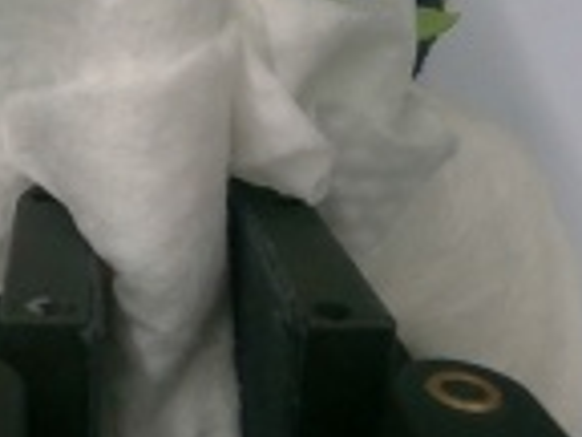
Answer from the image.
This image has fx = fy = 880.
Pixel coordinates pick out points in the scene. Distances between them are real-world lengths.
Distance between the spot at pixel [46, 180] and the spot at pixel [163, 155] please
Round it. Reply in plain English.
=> Straight line: 0.01 m.
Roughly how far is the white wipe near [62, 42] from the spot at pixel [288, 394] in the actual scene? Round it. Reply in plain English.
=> About 0.03 m, straight-line.
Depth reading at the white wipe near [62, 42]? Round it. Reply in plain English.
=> 0.07 m from the camera.
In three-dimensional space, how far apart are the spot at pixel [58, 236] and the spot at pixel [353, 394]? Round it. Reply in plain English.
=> It's about 0.03 m.
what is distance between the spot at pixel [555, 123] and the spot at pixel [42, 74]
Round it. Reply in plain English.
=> Roughly 0.20 m in a straight line.
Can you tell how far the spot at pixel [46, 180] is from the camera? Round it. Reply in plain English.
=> Depth: 0.08 m.
